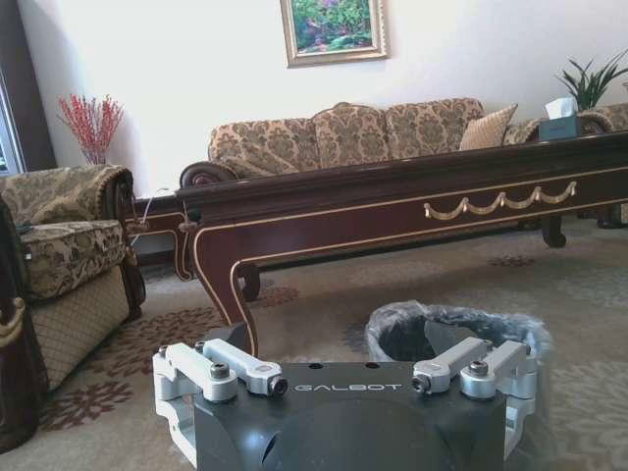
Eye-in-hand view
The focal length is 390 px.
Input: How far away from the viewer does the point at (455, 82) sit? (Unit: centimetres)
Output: 314.1 cm
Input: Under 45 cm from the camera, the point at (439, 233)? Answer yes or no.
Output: No
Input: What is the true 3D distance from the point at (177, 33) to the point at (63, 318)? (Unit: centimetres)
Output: 247.8 cm
